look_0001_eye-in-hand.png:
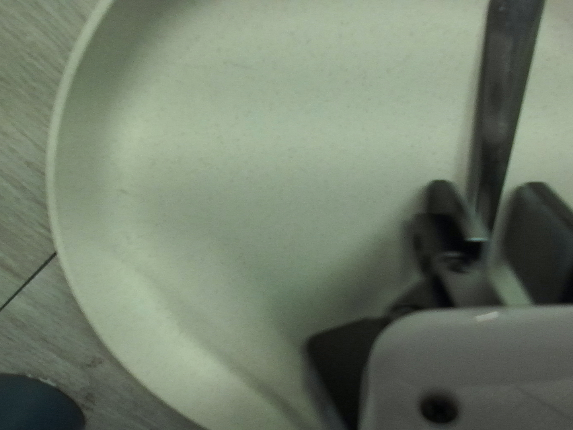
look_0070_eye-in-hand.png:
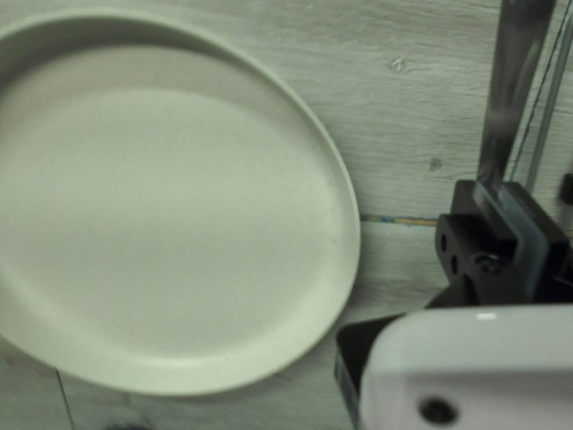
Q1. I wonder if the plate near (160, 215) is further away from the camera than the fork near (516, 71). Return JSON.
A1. {"value": true}

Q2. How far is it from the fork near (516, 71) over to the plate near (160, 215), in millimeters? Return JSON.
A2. {"value_mm": 230}

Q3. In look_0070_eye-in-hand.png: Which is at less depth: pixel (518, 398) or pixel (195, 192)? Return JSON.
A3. {"value": "pixel (518, 398)"}

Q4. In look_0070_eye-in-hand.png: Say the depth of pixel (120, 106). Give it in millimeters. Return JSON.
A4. {"value_mm": 254}

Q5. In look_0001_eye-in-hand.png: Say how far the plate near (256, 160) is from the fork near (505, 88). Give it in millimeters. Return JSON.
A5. {"value_mm": 84}

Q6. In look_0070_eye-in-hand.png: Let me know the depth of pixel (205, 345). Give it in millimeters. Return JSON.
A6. {"value_mm": 331}

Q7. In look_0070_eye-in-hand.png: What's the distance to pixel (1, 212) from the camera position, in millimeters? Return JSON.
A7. {"value_mm": 287}

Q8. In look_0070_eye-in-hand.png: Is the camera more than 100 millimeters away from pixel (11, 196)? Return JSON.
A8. {"value": true}

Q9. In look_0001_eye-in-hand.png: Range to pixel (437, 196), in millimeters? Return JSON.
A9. {"value_mm": 144}

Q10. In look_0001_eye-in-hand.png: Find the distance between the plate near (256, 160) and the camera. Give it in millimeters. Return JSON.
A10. {"value_mm": 151}

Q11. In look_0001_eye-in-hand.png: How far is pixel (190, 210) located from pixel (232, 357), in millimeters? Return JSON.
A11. {"value_mm": 78}

